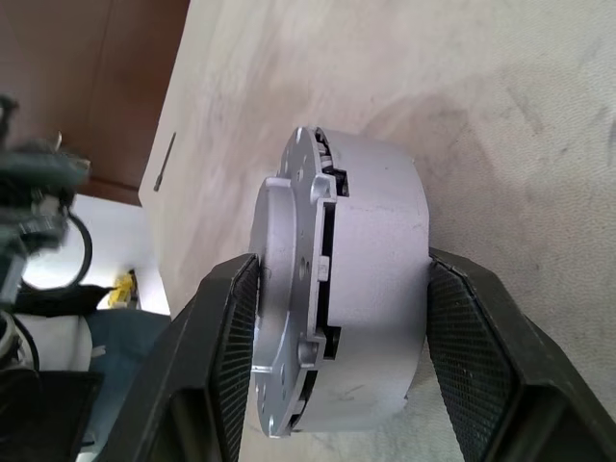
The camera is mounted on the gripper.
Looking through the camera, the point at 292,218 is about four inches away.
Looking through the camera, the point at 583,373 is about three inches away.
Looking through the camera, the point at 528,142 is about four inches away.
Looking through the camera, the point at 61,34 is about thirty-four inches away.
